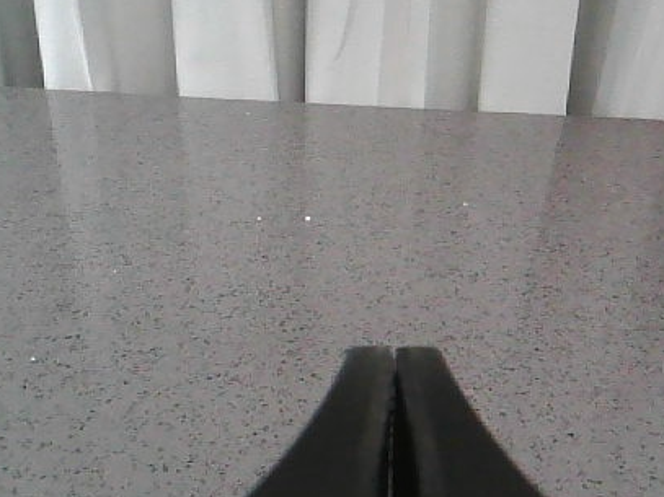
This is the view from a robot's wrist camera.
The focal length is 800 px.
- depth of the surface at (x=260, y=354) (centimetres): 48
- distance from camera to the surface at (x=75, y=429) (centimetres): 43
- depth of the surface at (x=201, y=48) (centimetres): 81
- camera depth of the surface at (x=447, y=486) (centimetres): 8
- straight-line distance the surface at (x=278, y=312) to the surface at (x=98, y=65) (centimetres): 43
